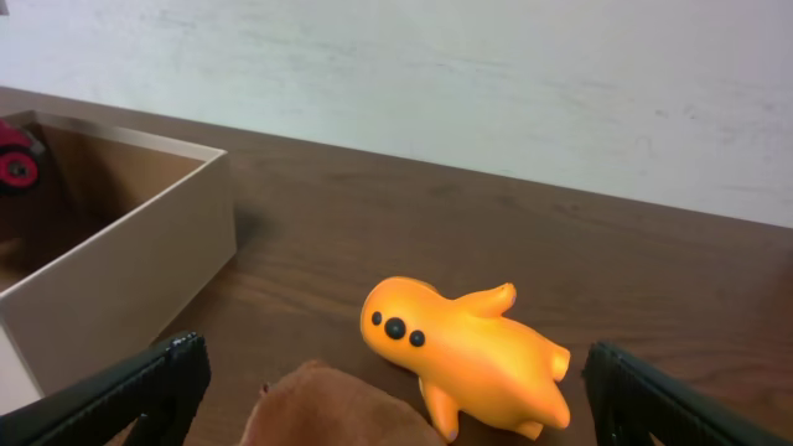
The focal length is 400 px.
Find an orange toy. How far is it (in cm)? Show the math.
Pixel: (486, 363)
Endpoints: (389, 359), (569, 359)
Apparent size = 569 - 389 = 180 px
Physical size ≈ 11.4 cm
Depth = focal length * physical size / apparent size = 400 * 11.4 / 180 = 25.3 cm
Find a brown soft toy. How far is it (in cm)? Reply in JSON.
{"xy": [320, 409], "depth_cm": 19.3}
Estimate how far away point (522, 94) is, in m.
0.548
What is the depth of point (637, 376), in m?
0.076
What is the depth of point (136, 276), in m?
0.255
